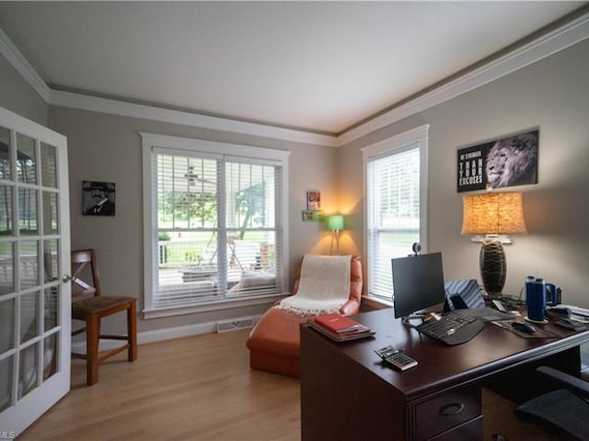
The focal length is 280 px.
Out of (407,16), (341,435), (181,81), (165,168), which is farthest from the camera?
(165,168)

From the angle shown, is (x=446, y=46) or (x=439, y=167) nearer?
(x=446, y=46)

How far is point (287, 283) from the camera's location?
3.80m

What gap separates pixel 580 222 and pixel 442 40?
1.56 m

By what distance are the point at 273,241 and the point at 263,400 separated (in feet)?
6.57

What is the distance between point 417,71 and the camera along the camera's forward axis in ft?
8.04

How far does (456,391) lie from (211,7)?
2.36 meters

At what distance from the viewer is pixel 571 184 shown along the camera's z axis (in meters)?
1.79

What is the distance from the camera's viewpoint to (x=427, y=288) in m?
1.50

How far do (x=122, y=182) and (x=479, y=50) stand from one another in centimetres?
352

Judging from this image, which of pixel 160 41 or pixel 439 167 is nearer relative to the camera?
pixel 160 41

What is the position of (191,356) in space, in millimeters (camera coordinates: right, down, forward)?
(-1011, 1341, 2779)

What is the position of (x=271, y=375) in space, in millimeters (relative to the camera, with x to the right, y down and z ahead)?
(-199, 1340, 2421)

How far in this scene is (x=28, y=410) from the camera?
1.85 m

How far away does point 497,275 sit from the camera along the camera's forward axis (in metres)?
1.90

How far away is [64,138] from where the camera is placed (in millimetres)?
2262

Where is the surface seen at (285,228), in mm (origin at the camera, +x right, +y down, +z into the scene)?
(-114, 105, 3779)

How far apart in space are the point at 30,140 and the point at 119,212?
115 cm

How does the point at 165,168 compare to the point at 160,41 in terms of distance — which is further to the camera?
the point at 165,168

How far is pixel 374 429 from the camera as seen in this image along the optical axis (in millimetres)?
985

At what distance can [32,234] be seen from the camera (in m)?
1.96

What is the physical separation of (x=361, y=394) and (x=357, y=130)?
3.30 m

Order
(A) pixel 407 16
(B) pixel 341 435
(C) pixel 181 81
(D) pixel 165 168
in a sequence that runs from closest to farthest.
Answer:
(B) pixel 341 435 < (A) pixel 407 16 < (C) pixel 181 81 < (D) pixel 165 168
